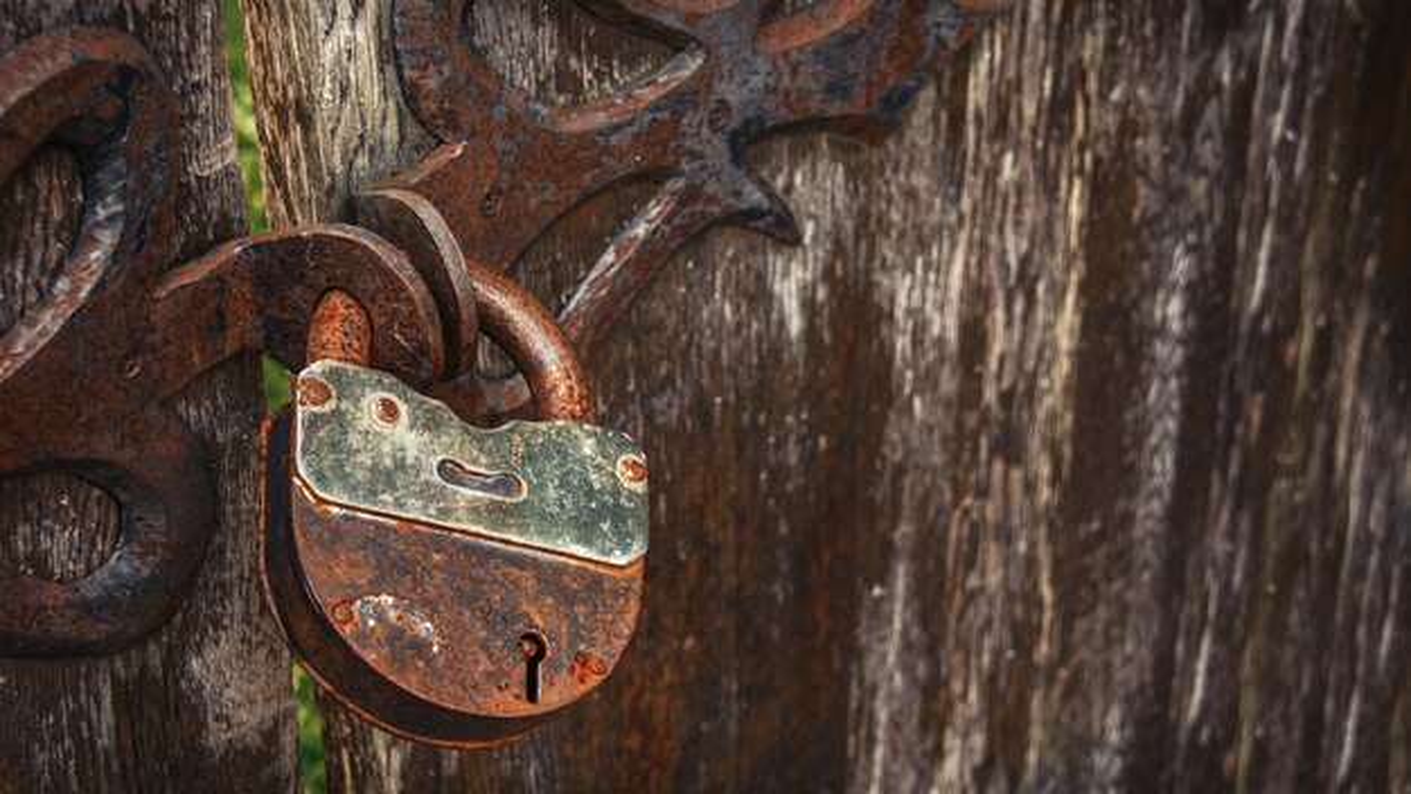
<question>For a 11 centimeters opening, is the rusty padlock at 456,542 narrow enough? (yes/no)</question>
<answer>yes</answer>
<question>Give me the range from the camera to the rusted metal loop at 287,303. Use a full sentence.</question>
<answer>In this image, the depth of the rusted metal loop at 287,303 is roughly 51 centimeters.</answer>
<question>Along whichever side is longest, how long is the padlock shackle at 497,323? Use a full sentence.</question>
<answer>The length of the padlock shackle at 497,323 is about 6 centimeters.</answer>
